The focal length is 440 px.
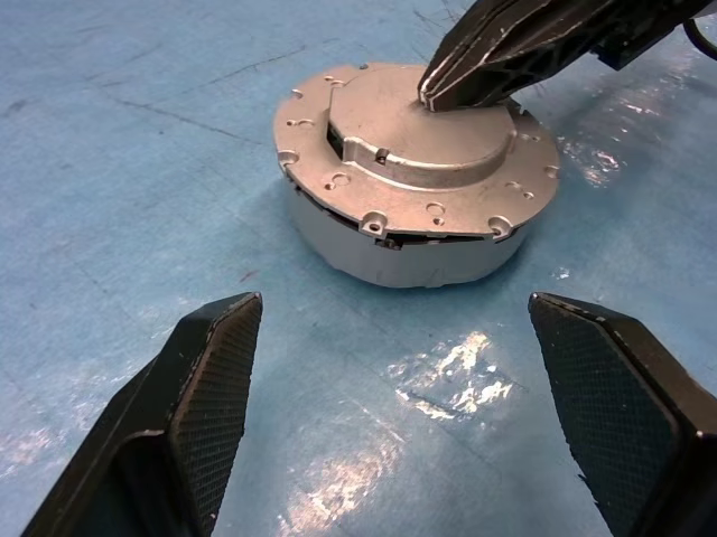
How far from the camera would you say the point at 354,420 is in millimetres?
125

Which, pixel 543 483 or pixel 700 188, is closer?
pixel 543 483

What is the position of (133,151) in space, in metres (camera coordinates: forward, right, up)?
(0.181, -0.092, 0.050)

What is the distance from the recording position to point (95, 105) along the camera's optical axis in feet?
0.644

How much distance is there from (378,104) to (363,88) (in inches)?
0.41

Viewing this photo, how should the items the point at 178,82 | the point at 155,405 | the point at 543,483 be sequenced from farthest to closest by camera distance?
the point at 178,82
the point at 543,483
the point at 155,405

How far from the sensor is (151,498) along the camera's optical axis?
0.060m

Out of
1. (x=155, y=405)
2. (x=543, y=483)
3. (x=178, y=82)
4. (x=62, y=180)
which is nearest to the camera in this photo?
(x=155, y=405)

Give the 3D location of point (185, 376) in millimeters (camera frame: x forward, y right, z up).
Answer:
(66, -26, -15)

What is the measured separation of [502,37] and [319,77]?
6.5 cm

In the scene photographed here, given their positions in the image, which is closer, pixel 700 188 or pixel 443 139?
pixel 443 139

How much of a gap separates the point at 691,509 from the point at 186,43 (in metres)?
0.265

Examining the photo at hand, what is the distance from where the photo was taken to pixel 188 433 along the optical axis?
0.207 ft

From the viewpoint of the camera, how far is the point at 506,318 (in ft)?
0.479

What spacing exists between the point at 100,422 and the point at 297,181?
0.276 feet

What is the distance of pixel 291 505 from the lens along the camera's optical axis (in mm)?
112

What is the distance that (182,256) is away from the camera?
0.154 metres

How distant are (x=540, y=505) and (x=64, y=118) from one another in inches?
9.06

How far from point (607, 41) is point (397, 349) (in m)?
0.118

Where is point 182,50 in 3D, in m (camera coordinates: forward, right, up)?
(0.225, -0.091, 0.114)

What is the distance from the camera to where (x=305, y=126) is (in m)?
0.143

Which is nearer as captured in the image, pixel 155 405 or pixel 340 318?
pixel 155 405

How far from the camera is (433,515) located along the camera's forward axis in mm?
113
